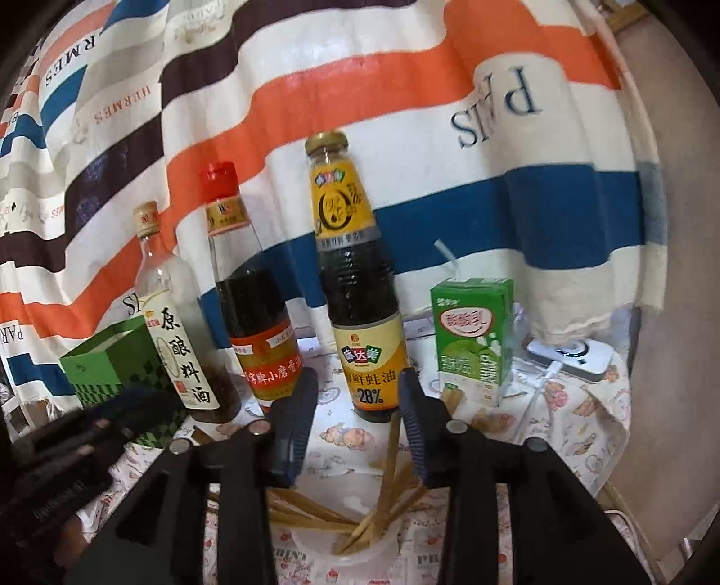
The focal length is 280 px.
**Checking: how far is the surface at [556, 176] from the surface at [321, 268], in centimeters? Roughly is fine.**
Straight line: 17 cm.

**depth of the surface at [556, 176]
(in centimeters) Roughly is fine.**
It's roughly 12 cm from the lens.

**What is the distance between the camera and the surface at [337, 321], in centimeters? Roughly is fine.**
Approximately 21 cm.

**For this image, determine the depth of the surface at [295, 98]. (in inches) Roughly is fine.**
About 7 in.

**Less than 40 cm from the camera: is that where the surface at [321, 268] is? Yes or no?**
yes

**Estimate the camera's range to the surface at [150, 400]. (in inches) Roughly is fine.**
Its depth is about 9 in.

